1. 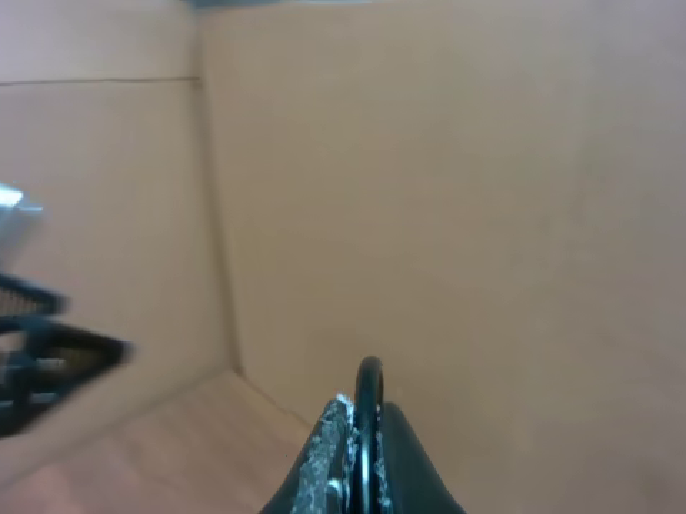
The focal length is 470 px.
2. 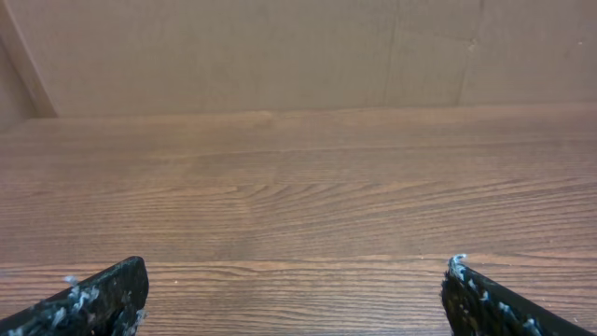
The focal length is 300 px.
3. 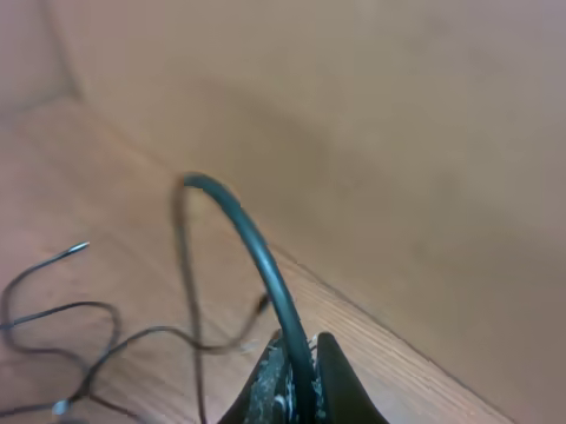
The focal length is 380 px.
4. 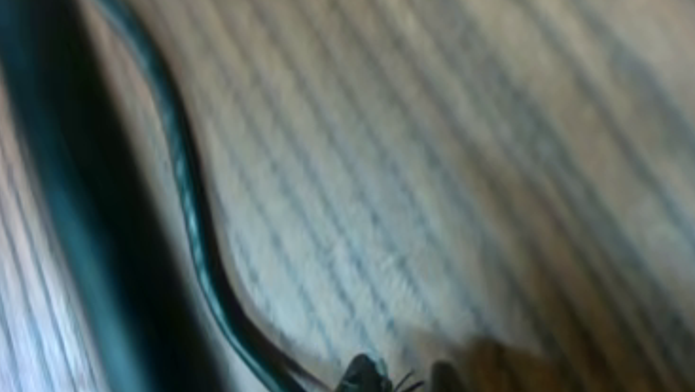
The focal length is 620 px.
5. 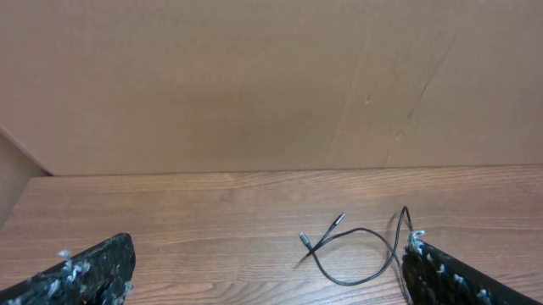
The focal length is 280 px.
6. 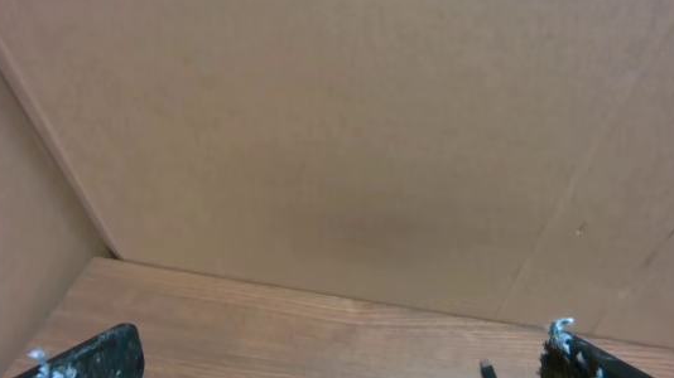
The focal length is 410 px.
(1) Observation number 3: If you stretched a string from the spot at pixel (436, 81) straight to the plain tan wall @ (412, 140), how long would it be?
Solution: 0.067 m
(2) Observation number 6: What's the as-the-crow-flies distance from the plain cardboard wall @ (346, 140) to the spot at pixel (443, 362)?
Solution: 0.377 m
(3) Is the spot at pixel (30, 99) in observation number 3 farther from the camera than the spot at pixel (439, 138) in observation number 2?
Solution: yes
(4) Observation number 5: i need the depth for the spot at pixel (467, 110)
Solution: 0.545 m
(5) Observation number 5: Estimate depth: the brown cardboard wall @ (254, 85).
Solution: 0.483 m
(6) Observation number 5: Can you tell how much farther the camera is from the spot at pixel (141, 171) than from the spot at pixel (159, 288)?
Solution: 0.148 m
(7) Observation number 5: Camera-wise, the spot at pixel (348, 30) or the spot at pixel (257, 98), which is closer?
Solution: the spot at pixel (348, 30)
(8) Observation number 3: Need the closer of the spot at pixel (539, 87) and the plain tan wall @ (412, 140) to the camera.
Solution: the spot at pixel (539, 87)
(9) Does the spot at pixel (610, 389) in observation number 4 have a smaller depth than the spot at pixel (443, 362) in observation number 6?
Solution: yes
